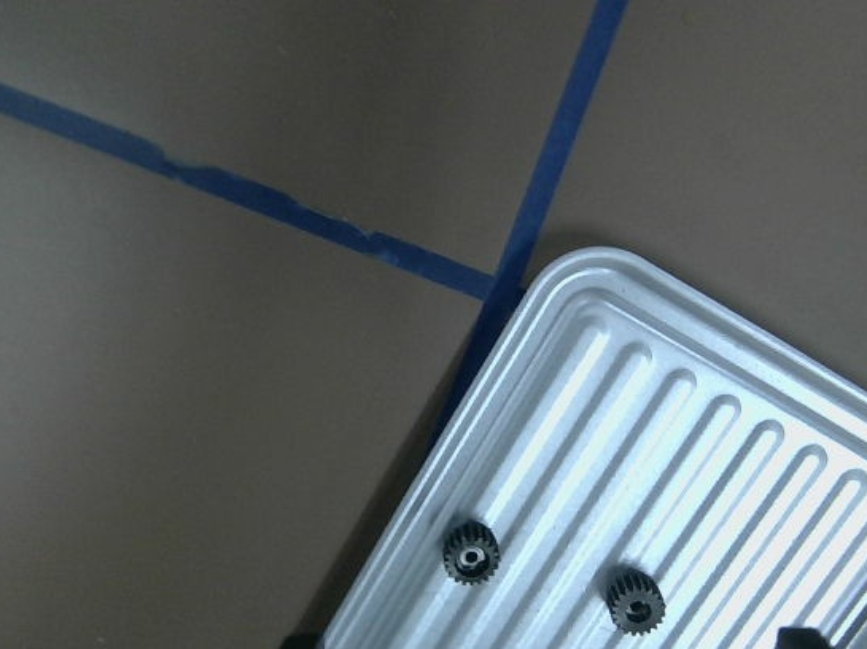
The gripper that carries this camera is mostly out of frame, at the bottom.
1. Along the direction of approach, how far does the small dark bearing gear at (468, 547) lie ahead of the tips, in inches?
Roughly 4.5 inches.
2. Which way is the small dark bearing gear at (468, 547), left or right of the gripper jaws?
Left, I think.
